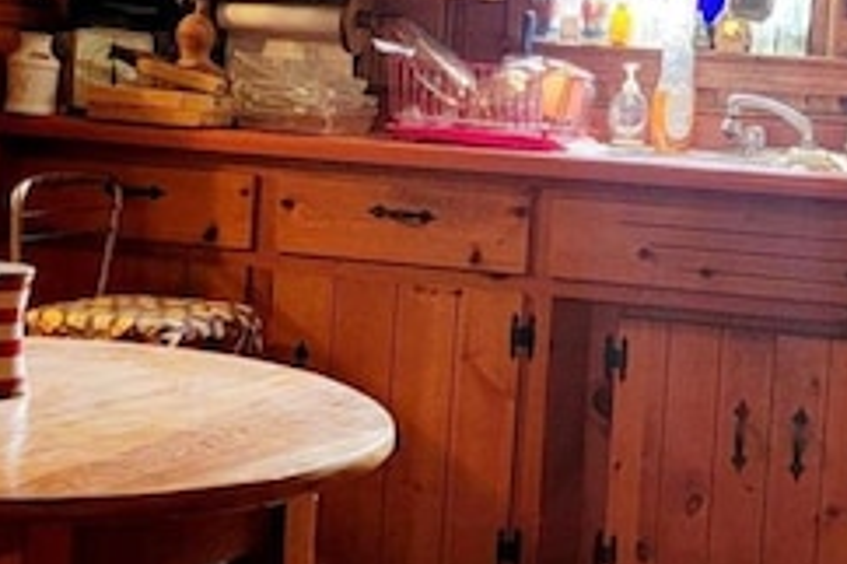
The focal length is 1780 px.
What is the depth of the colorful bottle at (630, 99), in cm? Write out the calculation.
Endpoints: (631, 62), (625, 147)
Physical size ~ 19.4 cm
Size in the image = sqrt((631 - 625)**2 + (147 - 62)**2) = 85 px
Depth = focal length * physical size / size in the image = 1780 * 19.4 / 85 = 406.3 cm
